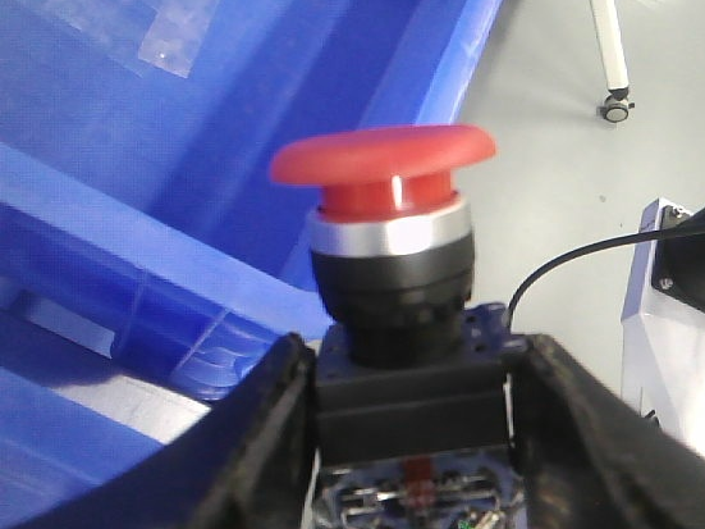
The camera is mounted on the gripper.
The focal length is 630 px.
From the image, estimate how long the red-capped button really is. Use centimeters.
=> Approx. 3 cm
